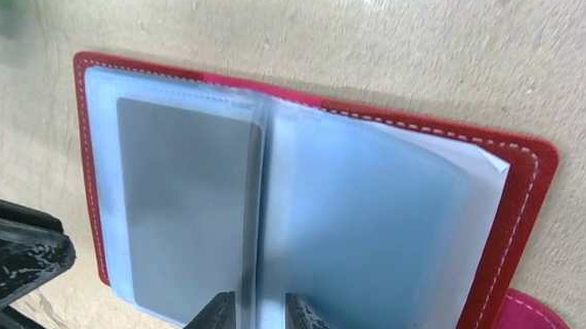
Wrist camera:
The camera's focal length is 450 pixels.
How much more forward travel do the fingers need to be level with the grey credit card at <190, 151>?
0.031 meters.

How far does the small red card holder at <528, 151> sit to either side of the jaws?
Right by 0.062 meters.

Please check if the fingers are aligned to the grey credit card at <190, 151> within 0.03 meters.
No.

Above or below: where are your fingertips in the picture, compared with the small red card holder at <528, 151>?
Below.

